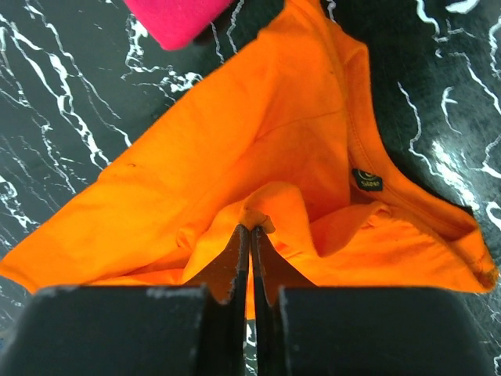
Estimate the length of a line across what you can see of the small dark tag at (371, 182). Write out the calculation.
Real span ≈ 1.9 cm
Edges: (355, 177), (383, 187)
Apparent span = √((383 − 355)² + (187 − 177)²) = 30 px
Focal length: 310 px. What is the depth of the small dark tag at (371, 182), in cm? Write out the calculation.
Depth = focal length × real span / apparent span = 310 × 1.9 / 30 = 19.6 cm
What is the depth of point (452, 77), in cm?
16.4
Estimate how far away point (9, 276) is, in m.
0.482
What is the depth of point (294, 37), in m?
0.165
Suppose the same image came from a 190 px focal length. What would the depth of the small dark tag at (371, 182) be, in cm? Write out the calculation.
Depth = focal length × real span / apparent span = 190 × 1.9 / 30 = 12.0 cm
